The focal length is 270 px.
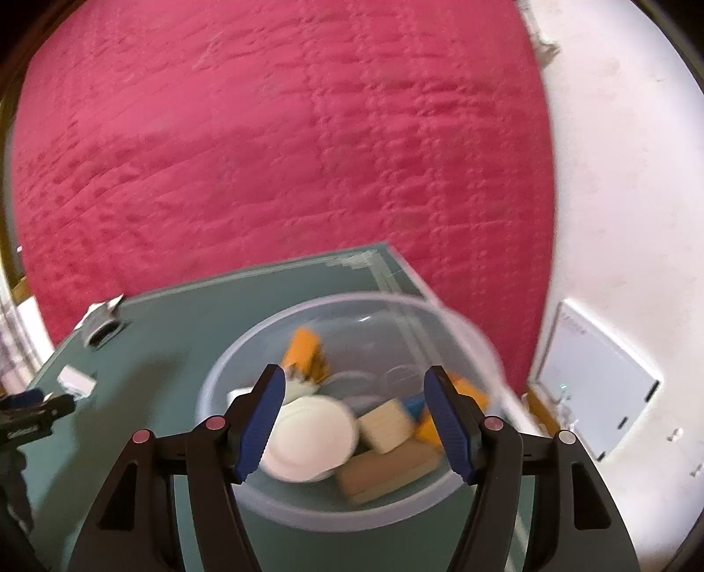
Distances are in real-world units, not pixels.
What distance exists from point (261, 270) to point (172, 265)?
8.66 inches

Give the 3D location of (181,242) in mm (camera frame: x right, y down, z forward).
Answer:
(-360, -118, 482)

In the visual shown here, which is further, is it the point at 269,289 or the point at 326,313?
the point at 269,289

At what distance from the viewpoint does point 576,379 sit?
56.3 centimetres

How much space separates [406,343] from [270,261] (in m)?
0.370

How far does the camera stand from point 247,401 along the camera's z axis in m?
0.085

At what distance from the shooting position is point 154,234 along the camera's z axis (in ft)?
1.518

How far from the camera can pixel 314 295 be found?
37.6 centimetres

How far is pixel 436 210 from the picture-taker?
0.525 metres

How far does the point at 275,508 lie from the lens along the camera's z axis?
3.95 inches

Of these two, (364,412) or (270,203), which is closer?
(364,412)

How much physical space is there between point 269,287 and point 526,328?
2.374 feet

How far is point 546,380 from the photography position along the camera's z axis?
716 millimetres

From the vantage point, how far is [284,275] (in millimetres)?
452

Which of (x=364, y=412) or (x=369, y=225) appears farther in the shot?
(x=369, y=225)

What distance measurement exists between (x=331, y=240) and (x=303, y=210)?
0.082m

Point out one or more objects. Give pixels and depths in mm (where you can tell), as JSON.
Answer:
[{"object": "clear plastic bowl", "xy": [263, 505]}, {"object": "white board", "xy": [593, 378]}, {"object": "beige wooden block", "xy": [385, 424], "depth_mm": 154}, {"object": "white round lid", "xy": [307, 440], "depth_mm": 152}, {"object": "brown block", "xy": [387, 471], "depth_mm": 132}]

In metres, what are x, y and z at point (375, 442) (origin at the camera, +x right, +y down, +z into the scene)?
(0.014, 0.086, 0.146)
